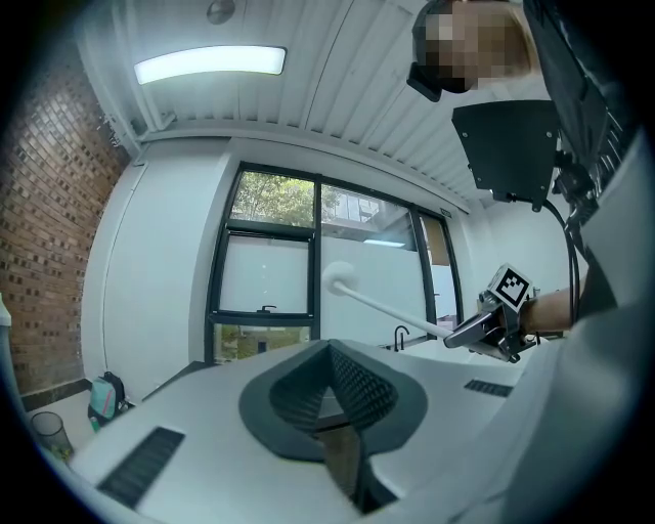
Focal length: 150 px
In this photo, of the spot at (418, 297) and the spot at (316, 239), the more distant one is the spot at (418, 297).
The depth of the spot at (277, 339) is 1.5 m.
Seen from the camera, the spot at (349, 192) lies at a depth of 2.3 m.
The distance between the lens and the spot at (422, 174) is 2.4 m.
Seen from the camera, the spot at (319, 266) lies at a depth of 1.7 m.
Measured from the camera, the spot at (345, 122) is 1.6 m away.
